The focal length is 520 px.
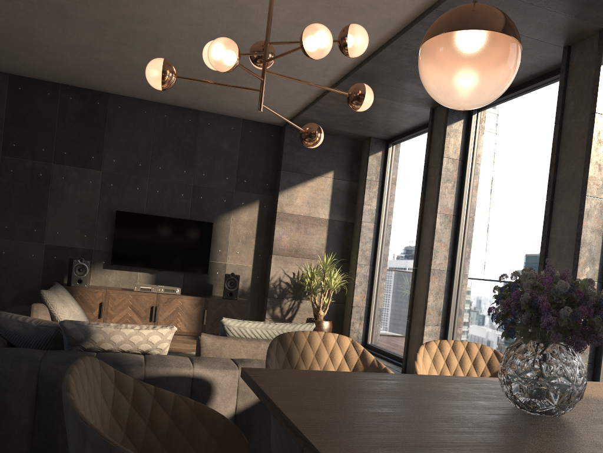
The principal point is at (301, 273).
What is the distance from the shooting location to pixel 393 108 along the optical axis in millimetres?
5994

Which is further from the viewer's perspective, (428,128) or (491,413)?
(428,128)

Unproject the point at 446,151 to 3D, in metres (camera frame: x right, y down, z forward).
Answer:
(1.54, -1.31, 5.54)

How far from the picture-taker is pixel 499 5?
3.57 metres

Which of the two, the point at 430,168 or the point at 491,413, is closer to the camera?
the point at 491,413

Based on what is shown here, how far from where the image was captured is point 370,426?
1093 mm

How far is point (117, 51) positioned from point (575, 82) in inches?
168

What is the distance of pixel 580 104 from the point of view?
390 cm

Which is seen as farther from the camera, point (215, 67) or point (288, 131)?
point (288, 131)

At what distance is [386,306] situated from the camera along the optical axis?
7066 mm

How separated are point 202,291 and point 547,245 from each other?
460 centimetres

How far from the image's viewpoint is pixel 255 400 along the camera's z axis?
2.43m

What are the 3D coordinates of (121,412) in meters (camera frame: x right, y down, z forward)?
(-0.45, 0.34, 1.28)

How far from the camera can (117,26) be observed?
468 cm

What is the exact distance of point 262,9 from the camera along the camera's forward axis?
161 inches

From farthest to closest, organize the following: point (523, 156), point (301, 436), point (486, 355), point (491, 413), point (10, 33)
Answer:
point (10, 33) → point (523, 156) → point (486, 355) → point (491, 413) → point (301, 436)

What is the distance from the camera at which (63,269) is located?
667cm

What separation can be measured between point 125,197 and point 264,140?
2066mm

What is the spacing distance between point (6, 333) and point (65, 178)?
15.2 ft

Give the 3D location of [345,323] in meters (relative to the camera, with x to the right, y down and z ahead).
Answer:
(0.65, 0.72, 7.62)

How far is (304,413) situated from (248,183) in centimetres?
647

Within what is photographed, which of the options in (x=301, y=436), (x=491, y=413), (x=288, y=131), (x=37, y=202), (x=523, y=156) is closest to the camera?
(x=301, y=436)

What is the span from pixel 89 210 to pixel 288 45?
11.6 ft
